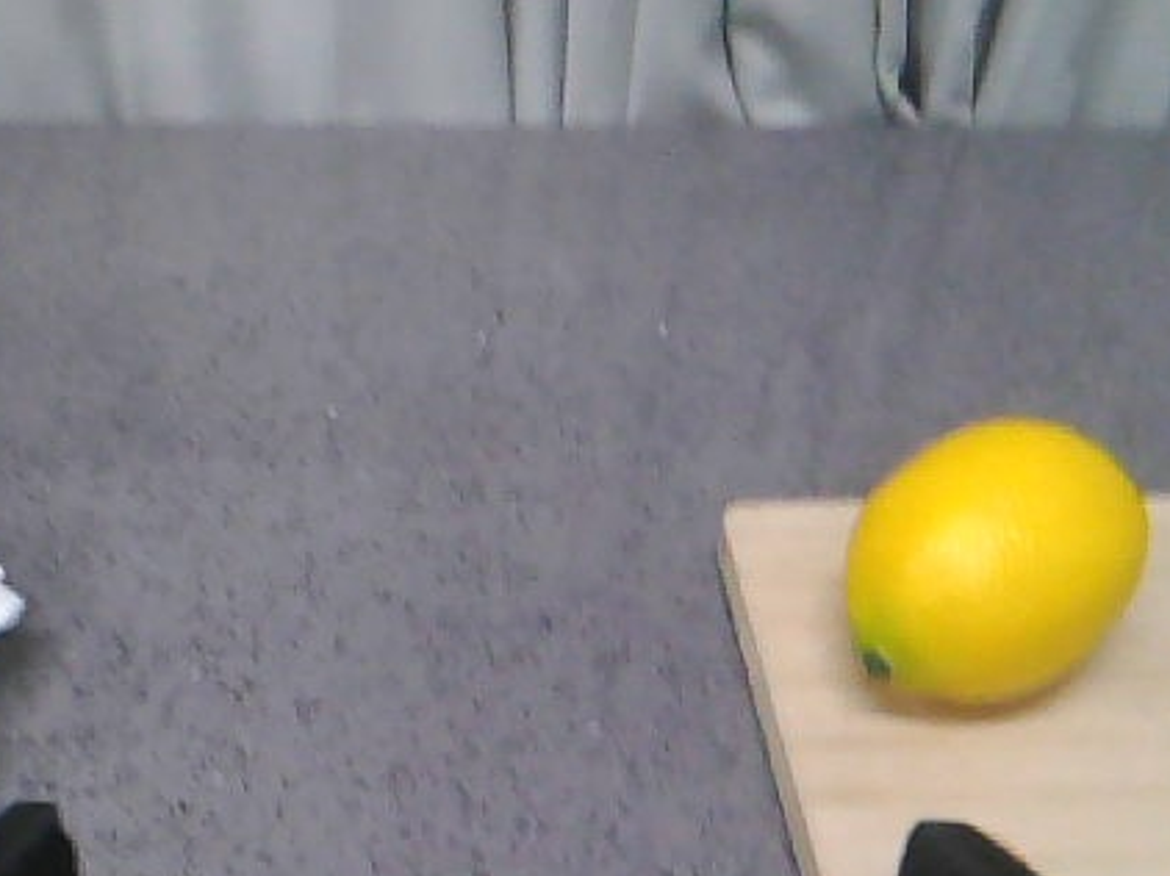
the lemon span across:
71 mm
